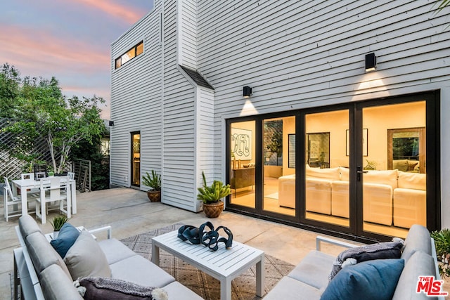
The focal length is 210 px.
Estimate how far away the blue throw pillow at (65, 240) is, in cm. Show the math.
Endpoints: (74, 226), (56, 252)
Actual size ≈ 22.2 cm
Size in the image = sqrt((74 - 56)^2 + (252 - 226)^2) = 32 px
Distance = focal length * actual size / size in the image = 210 * 22.2 / 32 = 145.7 cm
